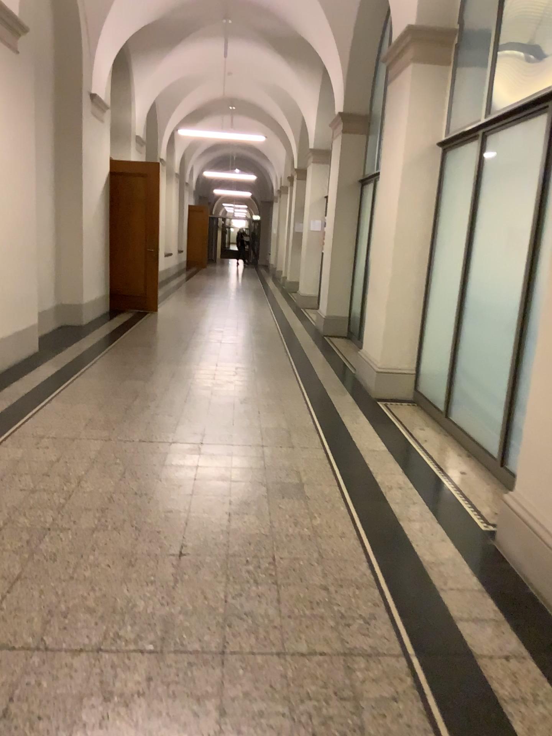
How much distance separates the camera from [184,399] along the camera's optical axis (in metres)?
4.92

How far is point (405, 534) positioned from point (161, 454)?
158 centimetres

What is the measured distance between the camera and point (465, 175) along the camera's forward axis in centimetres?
444

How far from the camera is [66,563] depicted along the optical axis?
2463mm

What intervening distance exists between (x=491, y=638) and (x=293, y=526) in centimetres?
104

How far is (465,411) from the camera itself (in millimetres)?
4383

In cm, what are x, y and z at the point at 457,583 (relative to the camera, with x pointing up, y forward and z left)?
(-91, 249, -74)

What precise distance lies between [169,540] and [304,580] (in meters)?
0.64

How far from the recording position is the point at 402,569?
2.58m

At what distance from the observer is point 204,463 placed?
12.0 feet

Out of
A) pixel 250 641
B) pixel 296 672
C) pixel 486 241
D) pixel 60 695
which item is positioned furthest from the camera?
pixel 486 241

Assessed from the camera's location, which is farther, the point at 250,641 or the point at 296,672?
the point at 250,641

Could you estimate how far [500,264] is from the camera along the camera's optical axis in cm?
386

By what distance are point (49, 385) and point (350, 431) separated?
8.13 ft

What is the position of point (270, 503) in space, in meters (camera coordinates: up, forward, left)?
(-0.74, 3.16, 0.02)

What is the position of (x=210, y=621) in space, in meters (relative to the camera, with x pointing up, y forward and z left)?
(-0.92, 2.16, 0.23)

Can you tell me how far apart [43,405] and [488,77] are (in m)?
3.87

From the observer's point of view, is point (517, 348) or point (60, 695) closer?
point (60, 695)

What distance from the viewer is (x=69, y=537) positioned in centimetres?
267

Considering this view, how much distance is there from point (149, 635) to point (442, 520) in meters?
1.65

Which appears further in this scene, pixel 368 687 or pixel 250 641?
pixel 250 641

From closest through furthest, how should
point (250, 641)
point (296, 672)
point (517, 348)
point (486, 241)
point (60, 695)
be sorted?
point (60, 695)
point (296, 672)
point (250, 641)
point (517, 348)
point (486, 241)

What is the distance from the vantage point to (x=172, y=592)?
7.59 feet
